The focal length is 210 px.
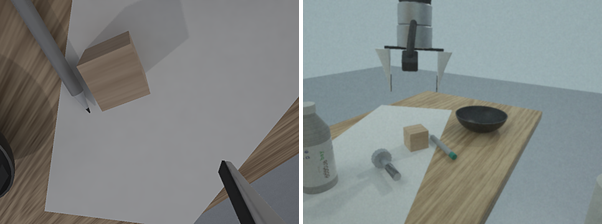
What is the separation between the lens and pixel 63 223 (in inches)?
13.85

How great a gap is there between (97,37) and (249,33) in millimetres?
146

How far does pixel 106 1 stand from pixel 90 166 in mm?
207

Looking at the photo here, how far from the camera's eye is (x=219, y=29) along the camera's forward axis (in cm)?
20.3

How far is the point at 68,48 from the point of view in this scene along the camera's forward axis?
19.4cm

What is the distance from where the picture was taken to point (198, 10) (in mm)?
192

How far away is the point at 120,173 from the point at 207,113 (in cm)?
14.7

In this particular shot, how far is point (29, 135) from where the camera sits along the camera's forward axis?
243 mm

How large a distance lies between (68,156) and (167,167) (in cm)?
13.9

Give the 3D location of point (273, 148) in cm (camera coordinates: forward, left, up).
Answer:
(30.3, -16.8, -5.1)

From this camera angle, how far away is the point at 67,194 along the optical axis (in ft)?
1.02

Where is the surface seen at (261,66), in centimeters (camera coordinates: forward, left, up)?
(23.0, -11.7, 4.8)

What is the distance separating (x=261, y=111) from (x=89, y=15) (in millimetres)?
222

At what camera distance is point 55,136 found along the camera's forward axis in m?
0.25

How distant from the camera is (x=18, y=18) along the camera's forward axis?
0.17m

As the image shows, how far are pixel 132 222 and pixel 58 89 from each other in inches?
11.00

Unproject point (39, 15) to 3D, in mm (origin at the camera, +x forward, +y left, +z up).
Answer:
(169, 95, 83)

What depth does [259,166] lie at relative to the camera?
0.32 metres
